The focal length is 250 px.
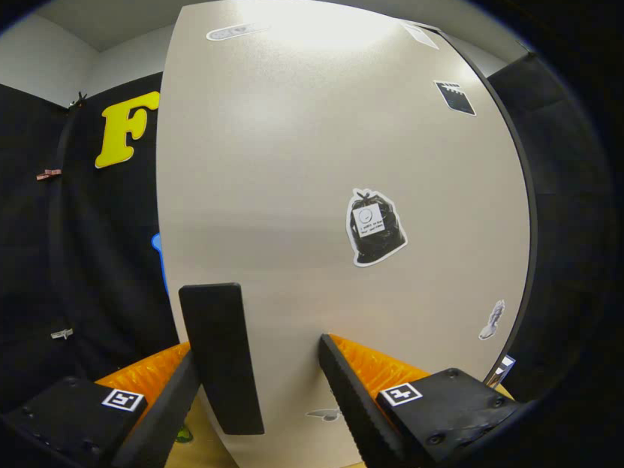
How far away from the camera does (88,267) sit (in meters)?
0.546

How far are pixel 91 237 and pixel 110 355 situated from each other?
1.657ft

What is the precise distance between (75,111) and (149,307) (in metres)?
1.004

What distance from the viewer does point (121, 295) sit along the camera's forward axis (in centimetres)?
56.6

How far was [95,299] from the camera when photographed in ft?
1.798

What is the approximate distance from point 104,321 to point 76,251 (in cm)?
29.5

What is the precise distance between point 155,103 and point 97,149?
279 mm

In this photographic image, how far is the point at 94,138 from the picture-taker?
1.805ft

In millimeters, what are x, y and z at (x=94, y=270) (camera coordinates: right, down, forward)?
(-683, 136, 550)

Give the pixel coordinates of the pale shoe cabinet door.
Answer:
(330, 180)

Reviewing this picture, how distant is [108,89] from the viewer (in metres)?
0.560

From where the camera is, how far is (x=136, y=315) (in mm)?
574

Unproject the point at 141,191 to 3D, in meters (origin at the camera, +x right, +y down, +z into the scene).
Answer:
(-0.486, -0.145, 0.581)

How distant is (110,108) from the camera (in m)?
0.559

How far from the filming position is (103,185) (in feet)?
1.836
